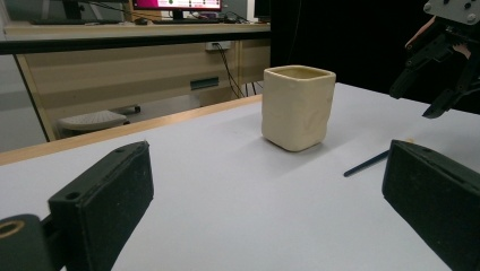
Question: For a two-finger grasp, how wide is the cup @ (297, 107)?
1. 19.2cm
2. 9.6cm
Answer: 2.

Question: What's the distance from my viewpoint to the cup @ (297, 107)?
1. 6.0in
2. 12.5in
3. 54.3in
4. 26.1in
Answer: 2.

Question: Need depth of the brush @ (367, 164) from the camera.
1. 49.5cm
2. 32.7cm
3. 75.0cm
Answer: 2.

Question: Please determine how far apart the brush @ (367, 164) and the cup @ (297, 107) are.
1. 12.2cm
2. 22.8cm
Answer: 1.

